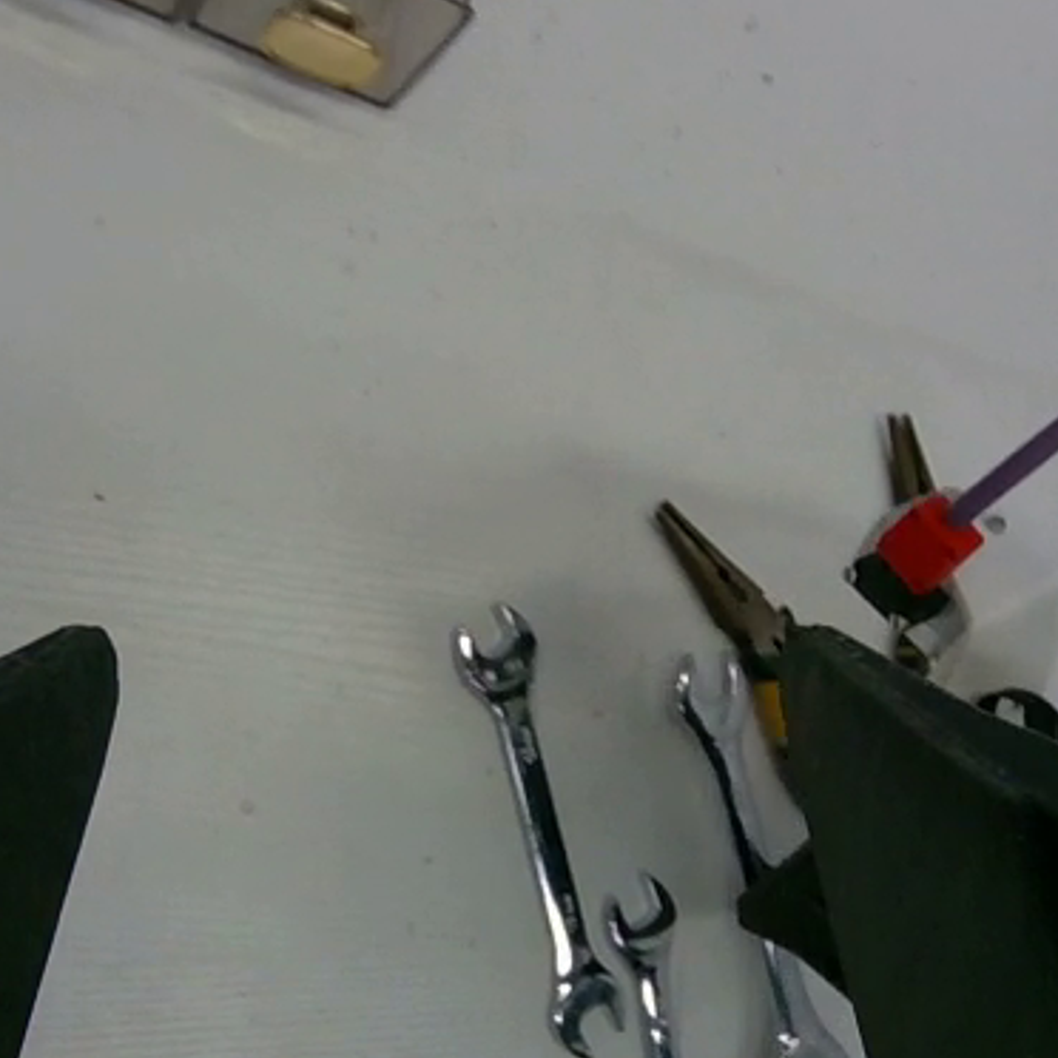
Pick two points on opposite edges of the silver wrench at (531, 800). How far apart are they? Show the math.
Physical size ≈ 13.2 cm
Edge pixels: (492, 643), (585, 1013)
Apparent size = √((585 - 492)² + (1013 - 643)²) = 382 px
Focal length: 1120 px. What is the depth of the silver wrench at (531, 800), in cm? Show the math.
Distance from the camera = focal length · physical size / apparent size = 1120 · 13.2 / 382 = 38.7 cm
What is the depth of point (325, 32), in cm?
35.6
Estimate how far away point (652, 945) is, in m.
0.402
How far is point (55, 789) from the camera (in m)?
0.129
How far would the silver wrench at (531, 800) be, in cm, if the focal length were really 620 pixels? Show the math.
Distance from the camera = focal length · physical size / apparent size = 620 · 13.2 / 382 = 21.4 cm
